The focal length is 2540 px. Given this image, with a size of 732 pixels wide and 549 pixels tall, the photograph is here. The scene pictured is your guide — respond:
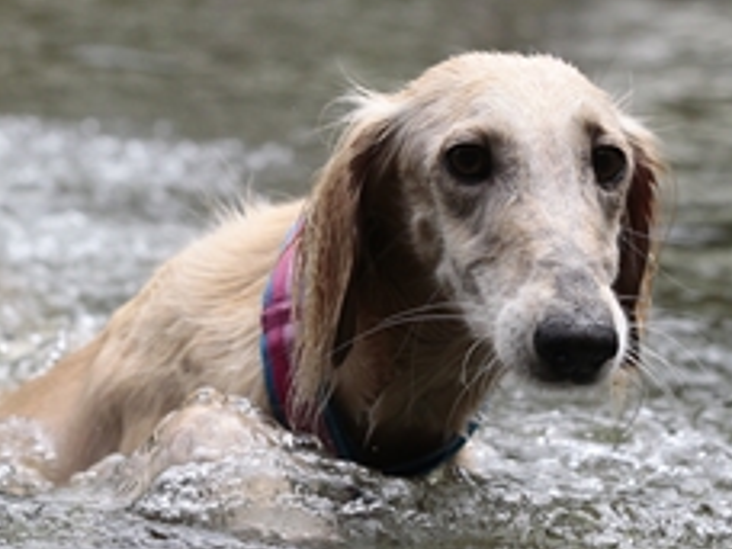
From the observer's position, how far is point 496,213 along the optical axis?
418cm

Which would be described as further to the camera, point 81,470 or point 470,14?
point 470,14

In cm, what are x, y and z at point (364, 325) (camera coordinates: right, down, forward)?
(0, 9, 452)

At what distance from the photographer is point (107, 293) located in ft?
20.7

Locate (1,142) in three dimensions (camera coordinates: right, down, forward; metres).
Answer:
(-1.07, -0.39, 7.49)

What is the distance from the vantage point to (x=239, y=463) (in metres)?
4.30

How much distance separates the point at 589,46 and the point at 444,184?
5.30 metres

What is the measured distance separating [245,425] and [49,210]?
2548 millimetres

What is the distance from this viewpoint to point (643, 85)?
886 centimetres

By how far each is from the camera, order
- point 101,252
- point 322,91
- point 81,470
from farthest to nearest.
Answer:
point 322,91 → point 101,252 → point 81,470

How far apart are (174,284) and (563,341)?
1.12 m

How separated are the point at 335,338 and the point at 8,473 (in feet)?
2.63

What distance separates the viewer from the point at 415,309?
4.47 meters

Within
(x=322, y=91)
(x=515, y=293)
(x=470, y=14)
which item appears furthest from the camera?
(x=470, y=14)

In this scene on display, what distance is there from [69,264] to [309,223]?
216 cm

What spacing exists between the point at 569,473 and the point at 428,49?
14.2ft

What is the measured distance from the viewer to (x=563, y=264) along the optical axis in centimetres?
404

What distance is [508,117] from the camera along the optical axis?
13.9 ft

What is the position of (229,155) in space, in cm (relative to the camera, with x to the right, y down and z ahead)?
(-40, -35, 747)

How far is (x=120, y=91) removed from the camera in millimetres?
8312

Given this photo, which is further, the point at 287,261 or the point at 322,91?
the point at 322,91

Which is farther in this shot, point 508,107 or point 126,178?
point 126,178

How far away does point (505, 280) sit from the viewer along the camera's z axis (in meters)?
4.11
